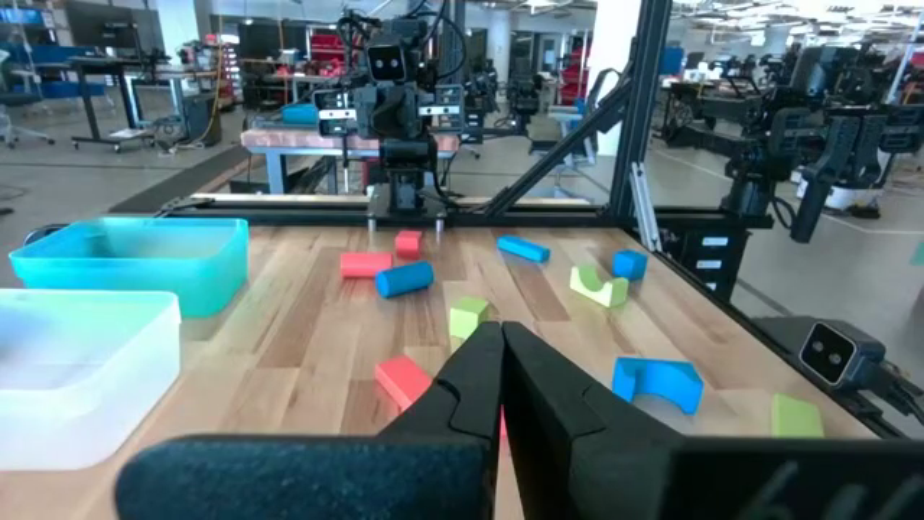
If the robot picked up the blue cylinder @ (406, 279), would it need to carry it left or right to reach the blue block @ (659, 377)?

Right

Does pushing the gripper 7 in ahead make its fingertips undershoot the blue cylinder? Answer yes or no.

Yes

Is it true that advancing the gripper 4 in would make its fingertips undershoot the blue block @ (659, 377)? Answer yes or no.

Yes

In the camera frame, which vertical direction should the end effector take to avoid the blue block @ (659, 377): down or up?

Up

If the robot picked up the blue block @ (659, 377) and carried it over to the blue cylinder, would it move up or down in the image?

Up

